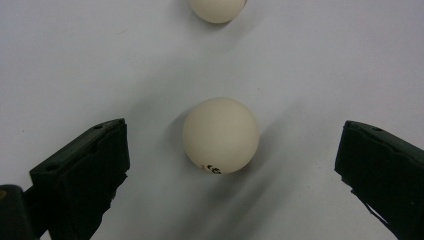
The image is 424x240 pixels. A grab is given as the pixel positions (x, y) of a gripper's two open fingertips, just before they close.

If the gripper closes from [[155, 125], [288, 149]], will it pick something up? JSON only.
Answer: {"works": true}

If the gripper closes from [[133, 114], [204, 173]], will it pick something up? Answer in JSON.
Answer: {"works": false, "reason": "finger_hits_object"}

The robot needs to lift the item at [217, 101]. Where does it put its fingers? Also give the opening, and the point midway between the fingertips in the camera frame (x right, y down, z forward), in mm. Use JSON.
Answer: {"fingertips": [[170, 126], [271, 152]], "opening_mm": 61, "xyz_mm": [5, 11, 127]}

